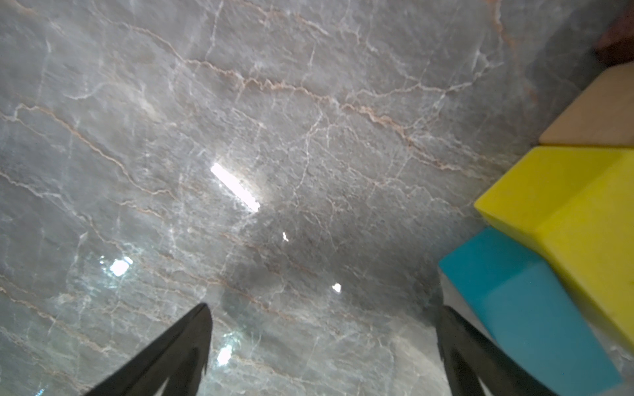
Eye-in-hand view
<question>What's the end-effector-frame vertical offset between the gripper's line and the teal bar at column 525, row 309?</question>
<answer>up by 1.1 in</answer>
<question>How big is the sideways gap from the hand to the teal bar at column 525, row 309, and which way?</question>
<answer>right by 2.4 in</answer>
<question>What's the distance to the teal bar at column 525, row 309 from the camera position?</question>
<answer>2.6 in</answer>
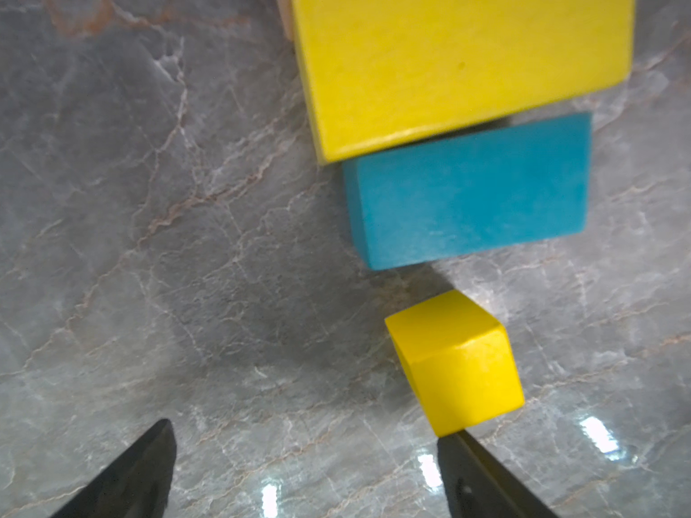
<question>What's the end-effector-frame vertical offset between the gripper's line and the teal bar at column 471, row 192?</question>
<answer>up by 2.9 in</answer>
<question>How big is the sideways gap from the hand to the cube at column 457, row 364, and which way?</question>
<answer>right by 1.5 in</answer>
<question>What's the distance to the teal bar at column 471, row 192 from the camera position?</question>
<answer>2.5 in</answer>
